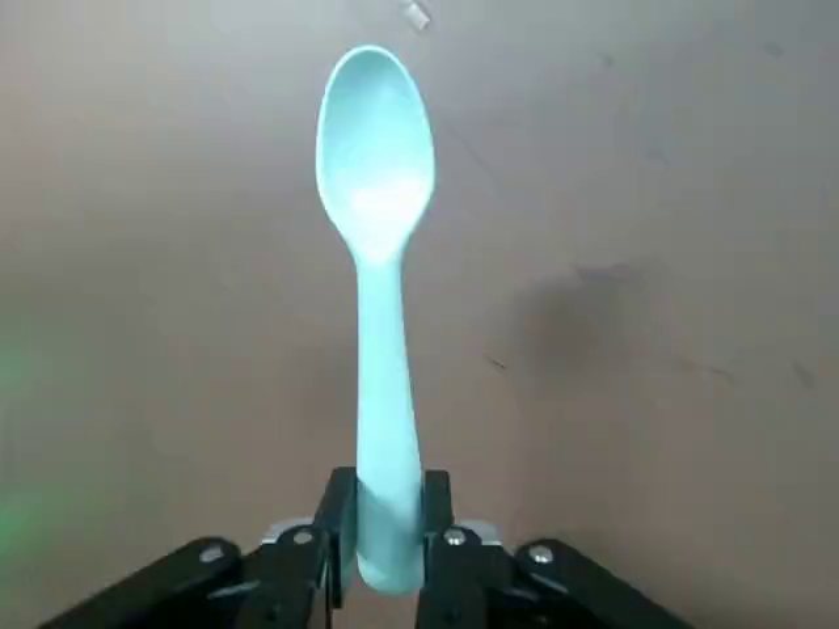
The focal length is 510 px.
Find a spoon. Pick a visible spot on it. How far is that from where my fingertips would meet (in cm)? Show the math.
Where the fingertips would meet: at (393, 494), depth: about 15.6 cm
Spoon: at (374, 151), depth: about 14.9 cm
Ahead = object depth - fingertip depth = 14.9 - 15.6 = -0.7 cm
Right of the fingertips: about -0.5 cm
Down from the fingertips: about -10.3 cm
Total distance = sqrt(ahead^2 + right^2 + down^2) = sqrt((-0.7)^2 + (-0.5)^2 + (-10.3)^2) = 10.3 cm
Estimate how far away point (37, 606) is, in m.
0.364
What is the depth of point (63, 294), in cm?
32.0
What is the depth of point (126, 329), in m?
0.304
